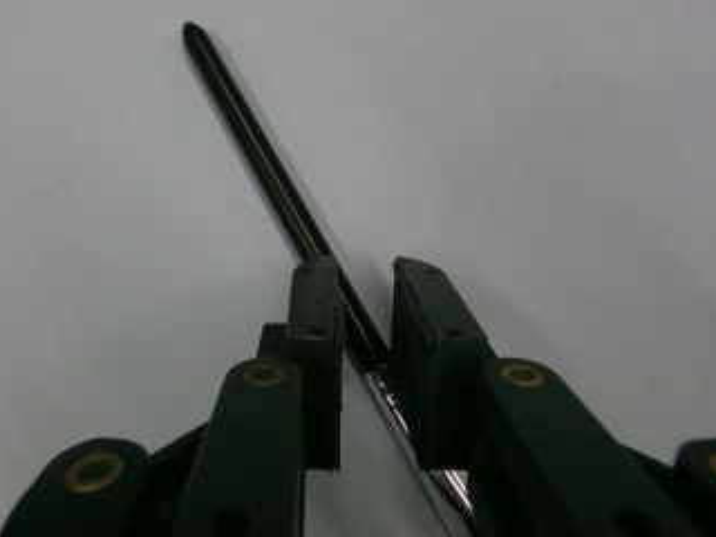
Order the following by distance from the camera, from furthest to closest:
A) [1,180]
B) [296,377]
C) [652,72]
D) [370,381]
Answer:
[652,72] > [1,180] > [370,381] > [296,377]

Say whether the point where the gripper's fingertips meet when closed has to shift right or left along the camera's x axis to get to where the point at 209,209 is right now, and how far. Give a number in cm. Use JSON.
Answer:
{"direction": "left", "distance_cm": 3.8}

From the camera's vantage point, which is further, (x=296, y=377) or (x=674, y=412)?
(x=674, y=412)

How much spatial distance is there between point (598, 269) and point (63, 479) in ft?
0.390

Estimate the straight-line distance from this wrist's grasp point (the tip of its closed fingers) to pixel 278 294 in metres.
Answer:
0.020

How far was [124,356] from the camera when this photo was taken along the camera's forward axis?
108mm

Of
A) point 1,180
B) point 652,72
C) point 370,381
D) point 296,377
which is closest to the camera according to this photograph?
point 296,377

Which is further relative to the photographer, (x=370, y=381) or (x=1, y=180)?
(x=1, y=180)

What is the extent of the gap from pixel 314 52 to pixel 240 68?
2.1 centimetres

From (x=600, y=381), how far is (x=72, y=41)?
0.531ft

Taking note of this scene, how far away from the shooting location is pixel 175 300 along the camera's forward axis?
11.3 centimetres

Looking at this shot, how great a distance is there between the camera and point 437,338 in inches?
2.88

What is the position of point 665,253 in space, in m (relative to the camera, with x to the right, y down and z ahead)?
(0.076, -0.004, 0.126)

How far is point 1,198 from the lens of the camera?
115mm

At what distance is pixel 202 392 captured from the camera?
108 millimetres

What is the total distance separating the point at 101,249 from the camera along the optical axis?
11.4cm

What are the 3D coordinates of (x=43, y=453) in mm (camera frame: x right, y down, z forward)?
(-69, 41, 102)

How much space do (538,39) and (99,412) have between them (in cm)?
14.9

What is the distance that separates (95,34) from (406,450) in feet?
0.445

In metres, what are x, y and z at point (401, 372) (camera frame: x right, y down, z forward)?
(0.008, 0.019, 0.088)

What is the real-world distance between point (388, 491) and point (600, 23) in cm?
13.8

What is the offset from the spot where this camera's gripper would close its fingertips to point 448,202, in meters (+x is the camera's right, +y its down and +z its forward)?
(0.022, -0.023, 0.012)

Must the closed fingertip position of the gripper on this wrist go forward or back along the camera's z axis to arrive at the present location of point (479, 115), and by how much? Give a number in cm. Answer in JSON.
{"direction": "forward", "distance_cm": 1.9}

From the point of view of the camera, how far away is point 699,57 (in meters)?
0.142

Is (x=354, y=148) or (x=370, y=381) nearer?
(x=370, y=381)

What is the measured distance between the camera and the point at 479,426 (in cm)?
7.3

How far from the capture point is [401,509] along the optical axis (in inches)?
4.14
